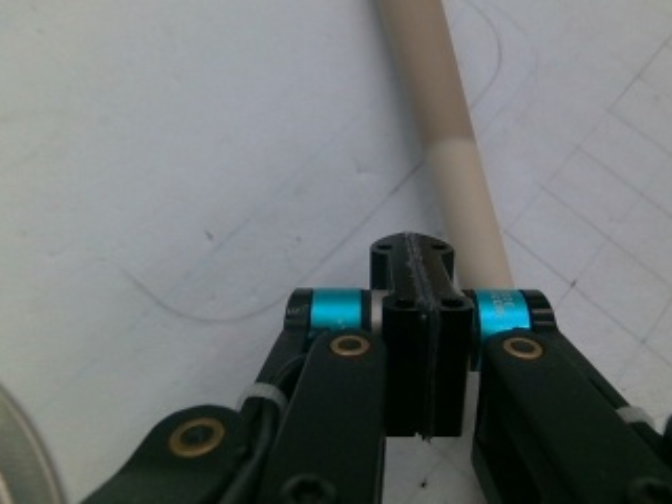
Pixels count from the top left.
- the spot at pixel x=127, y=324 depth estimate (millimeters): 123
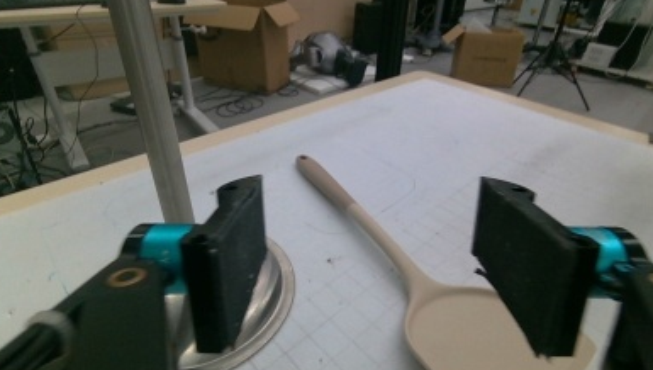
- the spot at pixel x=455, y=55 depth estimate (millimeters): 2809
